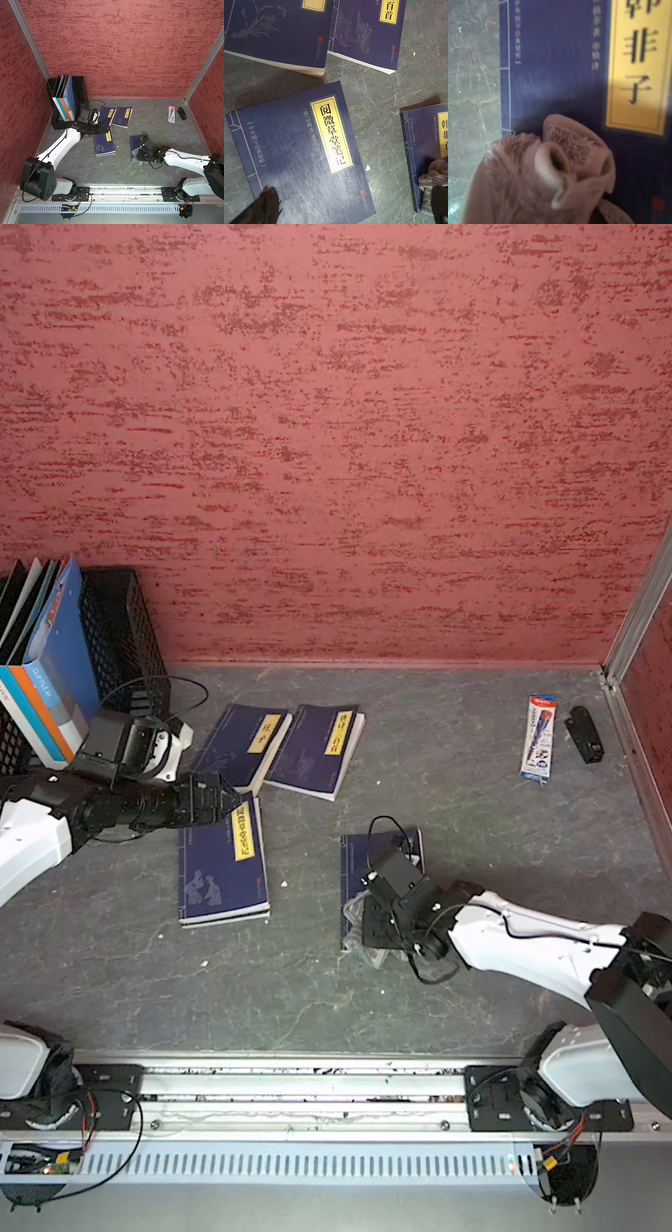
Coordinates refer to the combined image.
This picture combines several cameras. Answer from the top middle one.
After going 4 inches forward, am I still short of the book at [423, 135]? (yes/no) yes
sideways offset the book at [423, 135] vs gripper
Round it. 14 centimeters right
